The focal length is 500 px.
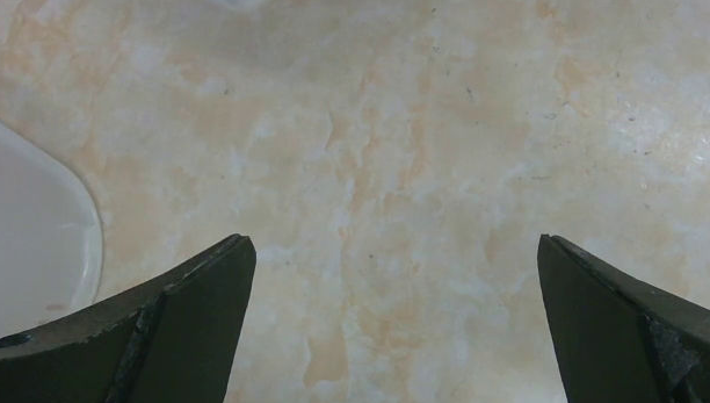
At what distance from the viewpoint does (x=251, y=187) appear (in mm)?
353

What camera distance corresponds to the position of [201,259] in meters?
0.124

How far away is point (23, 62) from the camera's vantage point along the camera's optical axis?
1.452 feet

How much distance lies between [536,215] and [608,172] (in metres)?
0.048

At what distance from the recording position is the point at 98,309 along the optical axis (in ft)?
0.313

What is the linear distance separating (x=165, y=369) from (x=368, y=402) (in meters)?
0.231

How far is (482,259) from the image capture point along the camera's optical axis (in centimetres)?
29.6

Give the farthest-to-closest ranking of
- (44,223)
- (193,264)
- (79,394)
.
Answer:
(44,223), (193,264), (79,394)

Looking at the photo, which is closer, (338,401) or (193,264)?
(193,264)

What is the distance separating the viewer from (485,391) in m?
0.285

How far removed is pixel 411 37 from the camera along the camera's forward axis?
0.334m

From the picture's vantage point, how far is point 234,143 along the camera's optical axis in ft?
1.192

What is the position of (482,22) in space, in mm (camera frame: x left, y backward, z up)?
(-84, -319, 117)

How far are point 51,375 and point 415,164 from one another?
268 millimetres

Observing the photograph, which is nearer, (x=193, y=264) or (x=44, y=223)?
(x=193, y=264)

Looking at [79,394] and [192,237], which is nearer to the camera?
[79,394]

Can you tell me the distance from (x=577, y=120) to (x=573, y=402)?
0.213 m

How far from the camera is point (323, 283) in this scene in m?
0.326

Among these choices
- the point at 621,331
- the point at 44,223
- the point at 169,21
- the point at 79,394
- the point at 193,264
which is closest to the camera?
the point at 79,394

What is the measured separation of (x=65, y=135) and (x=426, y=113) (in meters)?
0.292

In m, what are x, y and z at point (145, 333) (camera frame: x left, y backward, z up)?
(0.036, -0.089, -0.023)

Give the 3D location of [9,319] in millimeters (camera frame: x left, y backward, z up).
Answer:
(226, -347, -77)

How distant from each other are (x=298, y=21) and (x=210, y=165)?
12.2 cm
